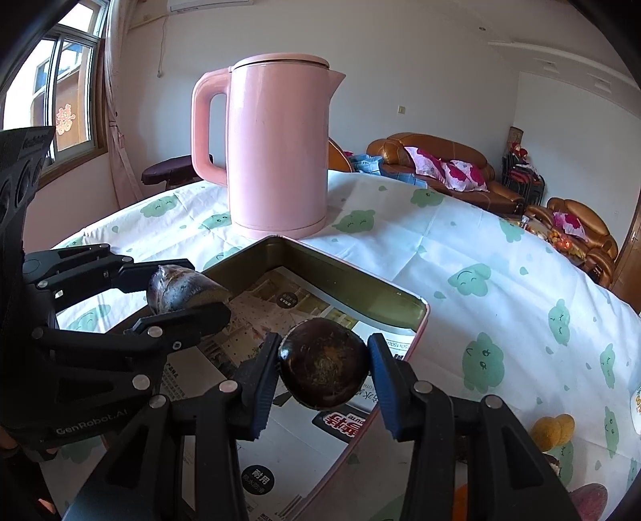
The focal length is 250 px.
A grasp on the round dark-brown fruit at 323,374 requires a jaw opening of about 4.0 cm.
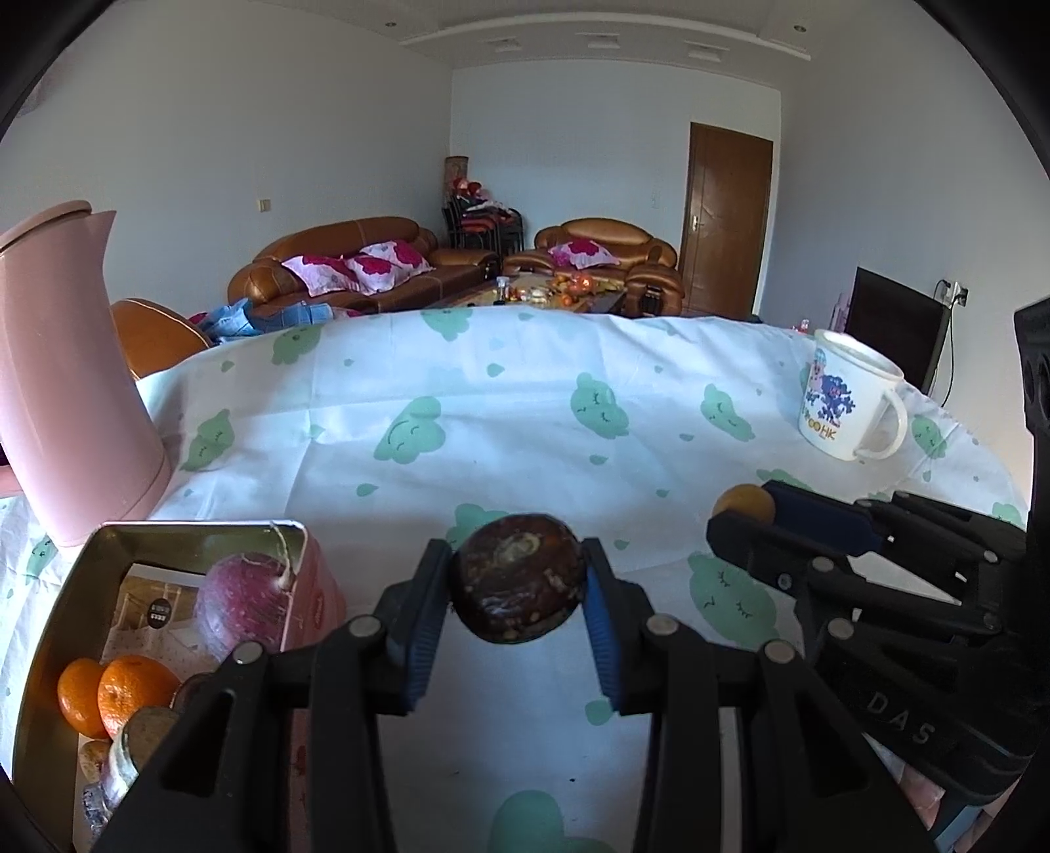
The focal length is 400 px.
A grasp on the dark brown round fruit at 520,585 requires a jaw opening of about 3.8 cm.
